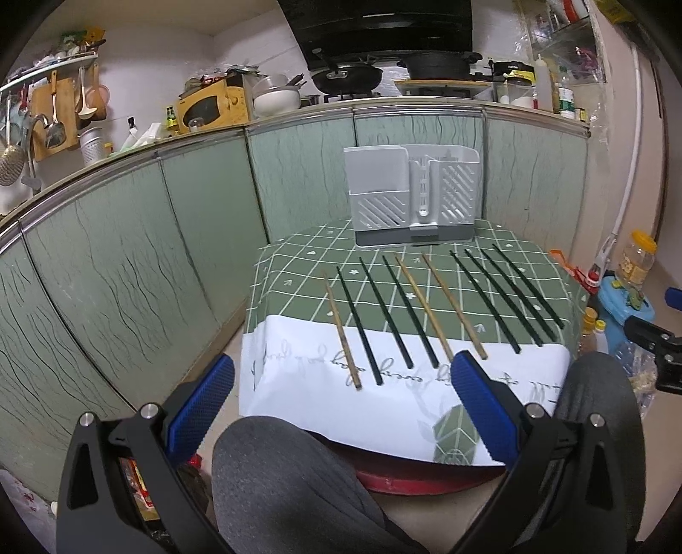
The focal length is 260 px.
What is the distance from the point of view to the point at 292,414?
26.9 cm

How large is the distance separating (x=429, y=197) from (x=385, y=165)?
0.315 feet

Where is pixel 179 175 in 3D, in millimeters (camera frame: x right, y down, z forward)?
(-495, -331, 642)

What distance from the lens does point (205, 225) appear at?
785 millimetres

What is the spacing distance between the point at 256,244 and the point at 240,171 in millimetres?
326

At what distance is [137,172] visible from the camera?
49.3 centimetres

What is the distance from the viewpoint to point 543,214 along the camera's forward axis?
73.0 centimetres

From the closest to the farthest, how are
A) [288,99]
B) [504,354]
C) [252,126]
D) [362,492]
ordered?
1. [362,492]
2. [504,354]
3. [288,99]
4. [252,126]

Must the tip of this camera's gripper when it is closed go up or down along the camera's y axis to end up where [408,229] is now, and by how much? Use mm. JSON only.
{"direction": "up", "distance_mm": 134}

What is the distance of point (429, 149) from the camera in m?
0.45

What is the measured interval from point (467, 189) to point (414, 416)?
0.39 meters

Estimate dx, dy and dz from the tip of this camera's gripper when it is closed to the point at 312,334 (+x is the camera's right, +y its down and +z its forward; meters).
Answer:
(-0.035, 0.028, 0.187)

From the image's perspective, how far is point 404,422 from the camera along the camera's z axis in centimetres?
21.8

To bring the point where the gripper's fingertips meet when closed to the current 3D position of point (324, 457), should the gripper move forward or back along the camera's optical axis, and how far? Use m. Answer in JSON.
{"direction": "forward", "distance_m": 0.088}

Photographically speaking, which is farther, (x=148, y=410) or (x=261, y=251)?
(x=261, y=251)

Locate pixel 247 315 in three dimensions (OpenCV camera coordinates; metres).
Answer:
(-0.178, 0.061, 0.476)

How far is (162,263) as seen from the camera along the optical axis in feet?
2.05

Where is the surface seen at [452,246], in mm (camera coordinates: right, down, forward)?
(213, -72, 469)

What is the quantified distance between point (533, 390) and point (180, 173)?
3.065 feet

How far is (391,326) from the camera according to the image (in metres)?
0.32

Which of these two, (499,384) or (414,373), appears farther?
(414,373)

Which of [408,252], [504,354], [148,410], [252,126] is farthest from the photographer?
[252,126]

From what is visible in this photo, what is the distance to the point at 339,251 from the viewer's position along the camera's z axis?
0.49 metres

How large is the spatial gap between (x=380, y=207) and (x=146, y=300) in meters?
0.65

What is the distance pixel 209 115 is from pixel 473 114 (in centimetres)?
119.6

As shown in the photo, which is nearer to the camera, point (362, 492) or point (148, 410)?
point (148, 410)

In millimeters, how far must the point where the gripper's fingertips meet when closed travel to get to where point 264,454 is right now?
147
